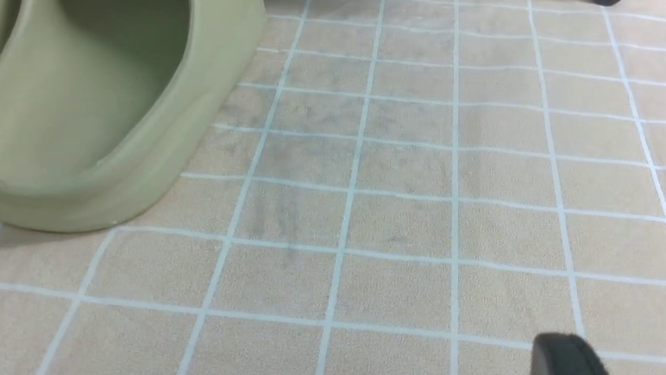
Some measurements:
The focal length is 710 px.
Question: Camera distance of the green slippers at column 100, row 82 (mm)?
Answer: 376

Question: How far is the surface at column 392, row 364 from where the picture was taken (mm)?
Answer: 266

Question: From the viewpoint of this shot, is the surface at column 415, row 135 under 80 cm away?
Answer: yep

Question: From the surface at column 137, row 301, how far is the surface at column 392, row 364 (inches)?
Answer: 4.3

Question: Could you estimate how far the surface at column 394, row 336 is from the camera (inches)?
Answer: 10.9

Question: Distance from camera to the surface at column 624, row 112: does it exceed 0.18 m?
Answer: yep

